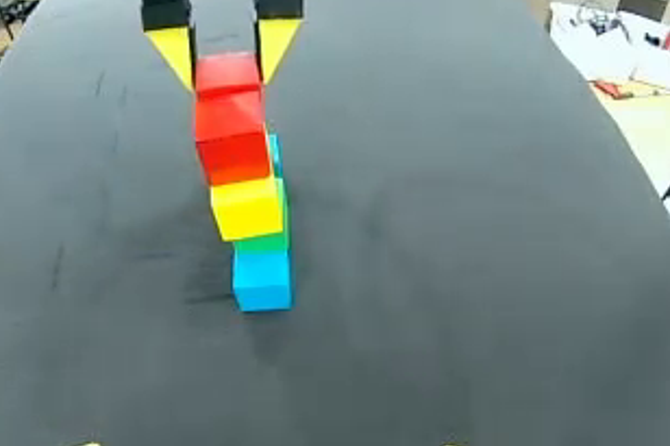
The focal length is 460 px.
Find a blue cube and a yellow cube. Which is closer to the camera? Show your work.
Blue cube: pixel (259, 270), depth ≈ 25.5 cm
Yellow cube: pixel (244, 205), depth ≈ 21.0 cm
Compare the depths: 21.0 < 25.5
Answer: yellow cube
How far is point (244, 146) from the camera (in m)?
0.194
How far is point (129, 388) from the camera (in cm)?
26.3
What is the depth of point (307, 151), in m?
0.337
